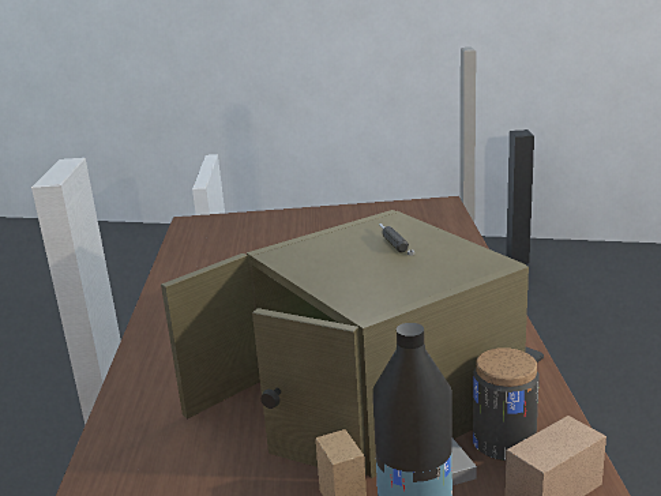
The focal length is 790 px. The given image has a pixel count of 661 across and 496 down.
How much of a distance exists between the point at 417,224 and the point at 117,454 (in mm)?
607

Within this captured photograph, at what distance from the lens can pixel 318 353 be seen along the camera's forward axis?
41.31 inches

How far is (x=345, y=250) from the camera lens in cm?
125.6

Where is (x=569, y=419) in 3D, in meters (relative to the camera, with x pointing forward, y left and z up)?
(1.072, -0.322, -0.232)

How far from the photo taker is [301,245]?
4.213 ft

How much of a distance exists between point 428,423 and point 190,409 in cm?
53.1

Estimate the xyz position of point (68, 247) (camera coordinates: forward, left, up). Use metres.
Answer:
(2.476, 0.824, 0.001)

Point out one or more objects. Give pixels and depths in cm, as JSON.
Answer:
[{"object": "jar", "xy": [504, 401], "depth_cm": 107.8}, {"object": "box", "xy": [555, 468], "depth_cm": 98.4}]

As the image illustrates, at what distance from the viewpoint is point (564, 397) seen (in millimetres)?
1259

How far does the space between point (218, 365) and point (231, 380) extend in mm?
42

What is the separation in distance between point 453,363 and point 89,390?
6.145 ft

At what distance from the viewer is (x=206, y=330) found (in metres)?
1.244

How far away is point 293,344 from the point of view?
1063 millimetres

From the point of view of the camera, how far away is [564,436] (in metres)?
1.037

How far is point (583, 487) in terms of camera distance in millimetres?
1039
